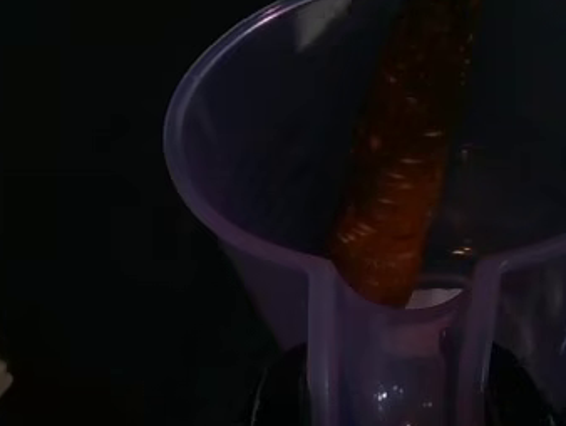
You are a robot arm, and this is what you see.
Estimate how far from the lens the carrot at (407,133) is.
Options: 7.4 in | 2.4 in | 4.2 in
4.2 in
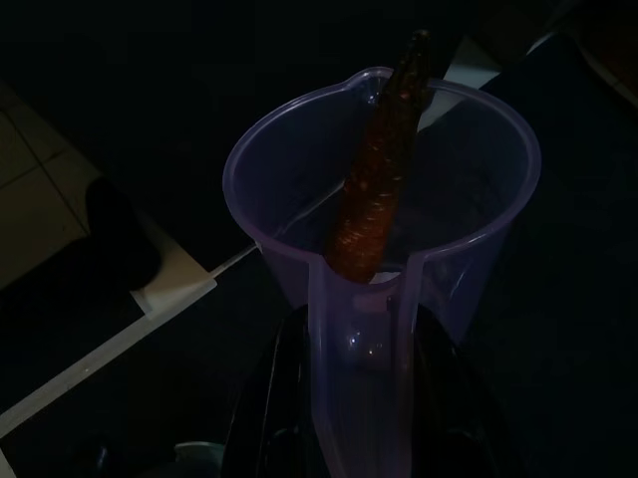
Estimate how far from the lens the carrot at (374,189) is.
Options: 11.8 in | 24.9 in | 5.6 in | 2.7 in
5.6 in
